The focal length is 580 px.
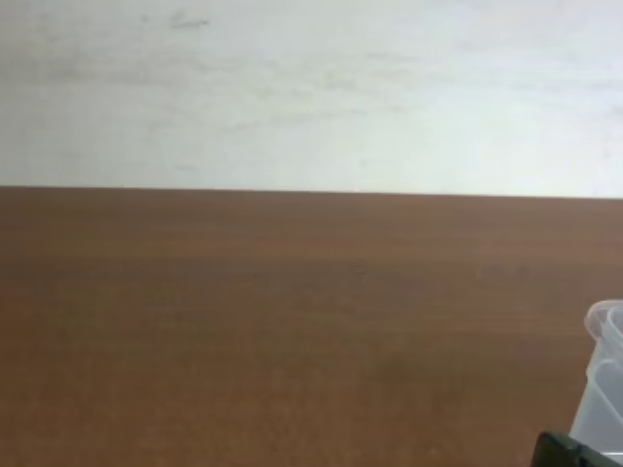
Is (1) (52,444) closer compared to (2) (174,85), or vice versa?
(1) (52,444)

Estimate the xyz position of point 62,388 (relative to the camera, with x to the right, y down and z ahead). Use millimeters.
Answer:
(-154, 96, 338)

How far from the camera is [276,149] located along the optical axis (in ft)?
2.015

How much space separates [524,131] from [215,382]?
1.474 ft

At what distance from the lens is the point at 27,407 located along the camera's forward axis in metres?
0.320

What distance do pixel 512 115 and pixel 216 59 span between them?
1.021 feet

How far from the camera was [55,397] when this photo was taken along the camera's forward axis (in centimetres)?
32.9

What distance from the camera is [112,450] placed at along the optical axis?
0.299 metres

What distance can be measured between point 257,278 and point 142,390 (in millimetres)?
153

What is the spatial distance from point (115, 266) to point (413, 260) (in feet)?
0.848

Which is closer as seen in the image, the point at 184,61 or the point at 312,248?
the point at 312,248

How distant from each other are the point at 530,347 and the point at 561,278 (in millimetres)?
119

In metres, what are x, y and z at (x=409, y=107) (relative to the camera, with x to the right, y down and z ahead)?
(0.099, -0.129, 0.611)

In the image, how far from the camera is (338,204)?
0.616 metres

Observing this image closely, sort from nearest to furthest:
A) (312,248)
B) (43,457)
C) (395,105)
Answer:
(43,457) < (312,248) < (395,105)

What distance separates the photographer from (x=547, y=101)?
0.626 m

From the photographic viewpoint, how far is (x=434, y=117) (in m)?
0.619

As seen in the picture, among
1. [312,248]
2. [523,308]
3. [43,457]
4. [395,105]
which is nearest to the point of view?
[43,457]

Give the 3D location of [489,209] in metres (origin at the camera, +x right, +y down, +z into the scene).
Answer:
(0.187, -0.025, 0.635)

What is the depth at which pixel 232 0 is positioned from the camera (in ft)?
1.788

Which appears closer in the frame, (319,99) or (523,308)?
(523,308)

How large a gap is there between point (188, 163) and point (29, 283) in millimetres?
228

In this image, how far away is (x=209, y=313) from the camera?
42.1cm
